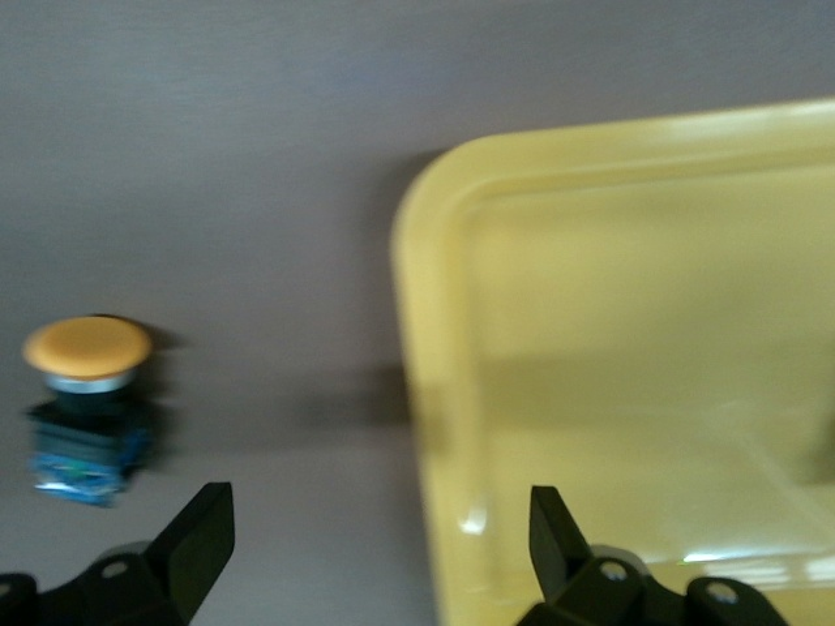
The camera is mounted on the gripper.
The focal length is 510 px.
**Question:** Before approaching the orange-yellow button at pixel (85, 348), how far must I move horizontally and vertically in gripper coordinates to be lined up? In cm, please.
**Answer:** Move 12.1 cm left and 4.2 cm up.

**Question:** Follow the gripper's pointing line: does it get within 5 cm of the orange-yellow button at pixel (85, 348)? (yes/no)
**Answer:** no

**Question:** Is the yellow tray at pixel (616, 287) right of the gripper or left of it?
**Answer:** That's right.

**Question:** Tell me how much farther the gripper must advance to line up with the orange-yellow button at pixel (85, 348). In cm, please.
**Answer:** Around 4.0 cm forward.

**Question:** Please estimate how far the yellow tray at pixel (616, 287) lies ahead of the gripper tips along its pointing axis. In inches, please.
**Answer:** Still 1.9 in.

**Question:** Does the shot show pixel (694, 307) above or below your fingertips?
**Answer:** Pixel (694, 307) appears above the fingertips in the shot.

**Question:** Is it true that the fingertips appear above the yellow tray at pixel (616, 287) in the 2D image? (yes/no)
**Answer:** No.

